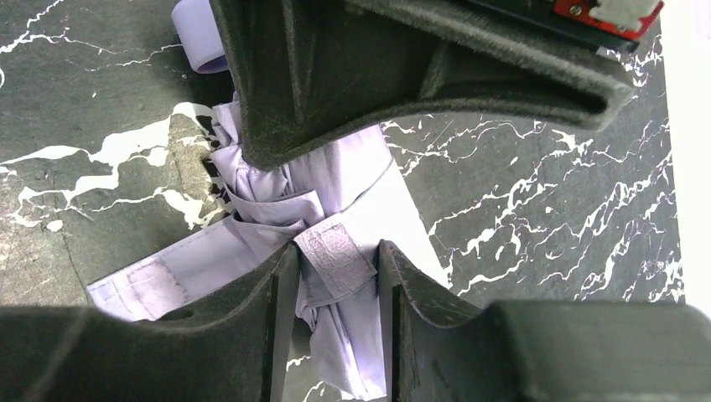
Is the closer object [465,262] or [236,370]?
[236,370]

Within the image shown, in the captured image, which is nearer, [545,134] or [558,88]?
[558,88]

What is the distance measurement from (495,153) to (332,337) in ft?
0.596

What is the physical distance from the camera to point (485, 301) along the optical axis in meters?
0.259

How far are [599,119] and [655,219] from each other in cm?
44.2

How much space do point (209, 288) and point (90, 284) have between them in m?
0.044

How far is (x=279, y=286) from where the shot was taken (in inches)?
4.22

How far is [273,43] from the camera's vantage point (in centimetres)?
9.7

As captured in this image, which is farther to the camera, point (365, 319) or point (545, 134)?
point (545, 134)

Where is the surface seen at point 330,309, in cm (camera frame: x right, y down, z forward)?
(-1.0, 4.2, 14.4)

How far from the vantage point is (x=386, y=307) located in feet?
0.361

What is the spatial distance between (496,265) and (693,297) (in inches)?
15.61

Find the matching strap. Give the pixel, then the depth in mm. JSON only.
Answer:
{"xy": [143, 286], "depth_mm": 148}

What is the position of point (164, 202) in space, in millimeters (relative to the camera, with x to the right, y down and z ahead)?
(-80, -1, 152)

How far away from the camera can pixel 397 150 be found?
21.4 centimetres

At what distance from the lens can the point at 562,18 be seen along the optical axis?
0.071m

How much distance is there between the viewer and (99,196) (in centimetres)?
14.0

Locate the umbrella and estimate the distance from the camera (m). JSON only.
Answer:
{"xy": [352, 185], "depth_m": 0.140}

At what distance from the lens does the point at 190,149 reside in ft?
0.512
